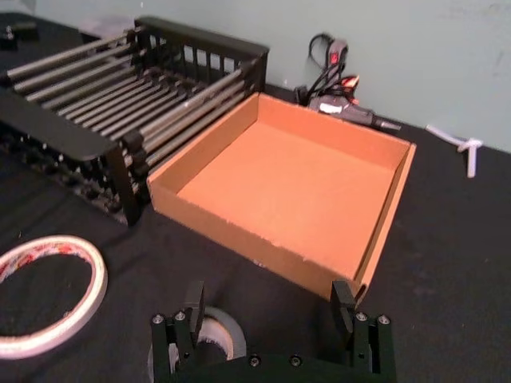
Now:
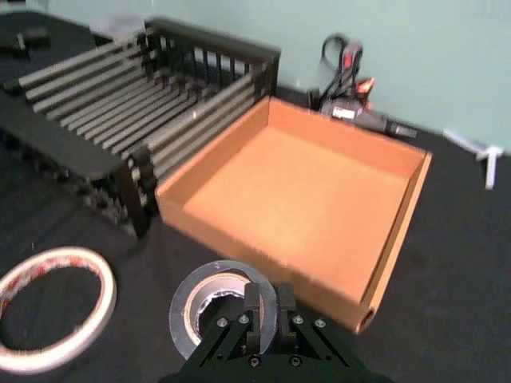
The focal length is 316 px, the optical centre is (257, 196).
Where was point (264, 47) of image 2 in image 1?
[253, 44]
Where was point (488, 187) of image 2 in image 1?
[470, 175]
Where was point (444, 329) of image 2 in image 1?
[433, 306]
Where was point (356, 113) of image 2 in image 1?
[343, 108]
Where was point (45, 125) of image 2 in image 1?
[34, 111]
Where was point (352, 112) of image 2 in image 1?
[339, 108]
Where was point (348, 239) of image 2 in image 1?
[338, 225]
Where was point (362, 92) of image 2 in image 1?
[349, 86]
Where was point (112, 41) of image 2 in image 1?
[100, 39]
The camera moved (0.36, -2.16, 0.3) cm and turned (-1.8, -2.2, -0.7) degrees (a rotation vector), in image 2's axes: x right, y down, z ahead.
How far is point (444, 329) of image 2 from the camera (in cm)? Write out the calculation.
Match in image 1: (433, 306)
Lens distortion: small
Corrected for the turn = (433, 306) rotated by (1.8, 2.2, 0.7) degrees = (446, 300)
Shift in y = 300 − 329 = -29 px
Pixels from centre = 300 − 196 = 104 px
Depth = (focal length × move down − pixels from centre × move ahead) / shift = (316 × (-2.16) − 104 × 0.3) / (-29) = (-682.56 − 31.2) / (-29) = -713.76 / (-29) = 24.6 cm
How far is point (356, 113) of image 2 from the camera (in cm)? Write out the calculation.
Match in image 1: (343, 108)
Lens distortion: small
Corrected for the turn = (343, 108) rotated by (1.8, 2.2, 0.7) degrees = (358, 97)
Shift in y = 97 − 113 = -16 px
Pixels from centre = 97 − 196 = -99 px
Depth = (focal length × move down − pixels from centre × move ahead) / shift = (316 × (-2.16) − (-99) × 0.3) / (-16) = (-682.56 − (-29.7)) / (-16) = -652.86 / (-16) = 40.8 cm
